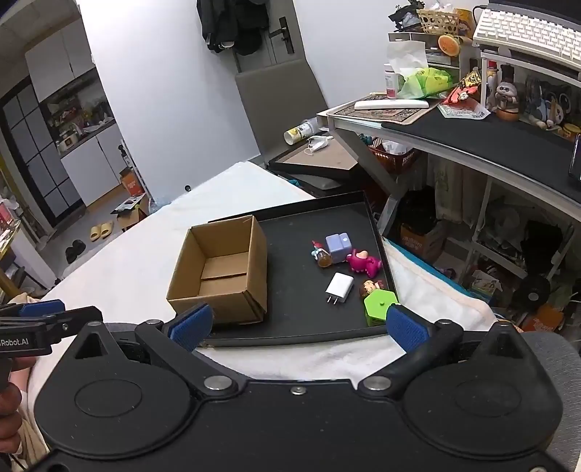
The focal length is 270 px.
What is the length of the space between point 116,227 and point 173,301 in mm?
2010

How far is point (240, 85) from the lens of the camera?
0.991 metres

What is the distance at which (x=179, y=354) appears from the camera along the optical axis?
6.6 cm

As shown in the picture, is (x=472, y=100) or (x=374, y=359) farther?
(x=472, y=100)

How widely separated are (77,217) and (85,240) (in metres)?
0.899

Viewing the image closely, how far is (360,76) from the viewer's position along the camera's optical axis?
0.958 m

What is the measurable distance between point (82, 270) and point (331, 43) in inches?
54.28

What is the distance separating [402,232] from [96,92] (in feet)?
11.616

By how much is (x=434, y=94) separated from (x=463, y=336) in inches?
24.55

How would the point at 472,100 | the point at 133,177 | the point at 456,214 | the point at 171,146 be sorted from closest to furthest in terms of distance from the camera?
the point at 472,100 < the point at 456,214 < the point at 171,146 < the point at 133,177

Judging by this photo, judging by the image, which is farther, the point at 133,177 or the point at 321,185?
the point at 133,177

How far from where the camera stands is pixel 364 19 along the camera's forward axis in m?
0.752

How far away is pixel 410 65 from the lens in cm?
53.2

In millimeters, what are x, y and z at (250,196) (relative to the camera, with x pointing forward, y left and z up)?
(841, 156, 135)

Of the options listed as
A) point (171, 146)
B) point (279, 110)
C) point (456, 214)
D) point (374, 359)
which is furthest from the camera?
point (171, 146)

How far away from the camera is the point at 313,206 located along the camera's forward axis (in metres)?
0.683

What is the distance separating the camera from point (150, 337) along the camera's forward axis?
7.3 centimetres

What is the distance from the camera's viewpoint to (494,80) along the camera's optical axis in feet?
1.373

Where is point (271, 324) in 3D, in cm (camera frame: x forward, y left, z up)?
(48.2, 5.1, -15.7)

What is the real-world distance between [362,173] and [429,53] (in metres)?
0.437

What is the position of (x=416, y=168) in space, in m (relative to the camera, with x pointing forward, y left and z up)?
(0.907, -0.432, 0.260)

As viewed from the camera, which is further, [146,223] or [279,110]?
[279,110]

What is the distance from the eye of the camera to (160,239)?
0.783 meters
